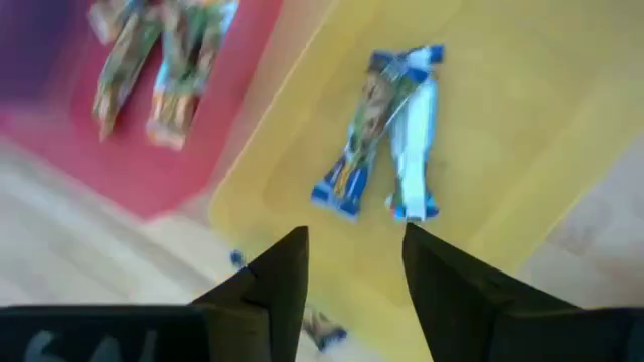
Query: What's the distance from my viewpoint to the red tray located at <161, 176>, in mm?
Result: ~299 mm
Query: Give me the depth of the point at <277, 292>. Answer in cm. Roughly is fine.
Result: ~6 cm
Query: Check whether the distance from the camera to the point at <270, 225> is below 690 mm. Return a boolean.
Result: True
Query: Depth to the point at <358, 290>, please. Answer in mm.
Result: ~263 mm
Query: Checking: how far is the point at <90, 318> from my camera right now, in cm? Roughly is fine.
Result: ~3 cm
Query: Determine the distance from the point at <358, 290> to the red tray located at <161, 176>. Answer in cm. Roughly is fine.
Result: ~20 cm
